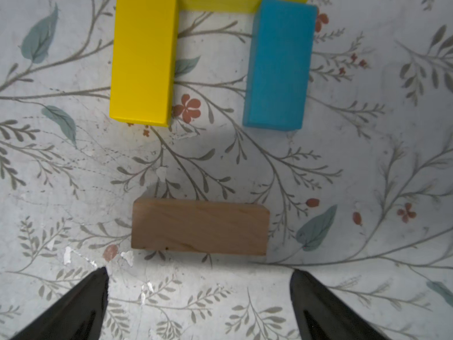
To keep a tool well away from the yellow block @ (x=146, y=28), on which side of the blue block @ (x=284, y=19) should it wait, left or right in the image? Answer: right
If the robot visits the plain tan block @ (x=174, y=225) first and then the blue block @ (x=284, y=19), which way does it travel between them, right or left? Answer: right
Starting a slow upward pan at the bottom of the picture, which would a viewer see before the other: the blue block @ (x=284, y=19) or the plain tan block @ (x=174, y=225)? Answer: the plain tan block
